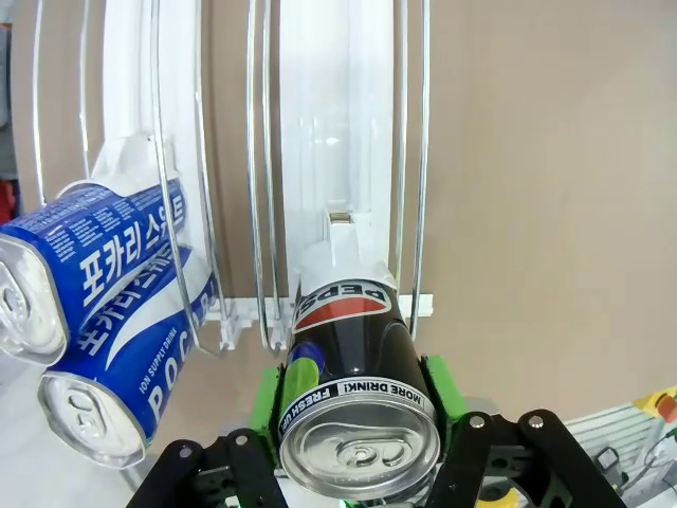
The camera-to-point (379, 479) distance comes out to 11.2cm.
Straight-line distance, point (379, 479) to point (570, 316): 24.4cm.
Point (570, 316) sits 27.9cm from the camera.
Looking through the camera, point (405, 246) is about 24.7cm away.
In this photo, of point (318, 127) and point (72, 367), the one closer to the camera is point (72, 367).
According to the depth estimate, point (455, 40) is 19.7cm from the camera.
